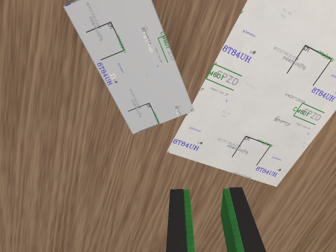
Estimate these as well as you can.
### Report the depth value at the box at x=132, y=59. A rough figure will do.
~283 mm.

### Which sits closer to the camera, the spot at pixel x=88, y=239 or the spot at pixel x=232, y=95, in this frame?
The spot at pixel x=232, y=95.

### How far is it from the spot at pixel x=232, y=95 over to the box at x=132, y=59? A rough figure will do.
~182 mm.

### Depth of the spot at pixel x=210, y=189 from the viewer? A rough figure will do.
~500 mm.

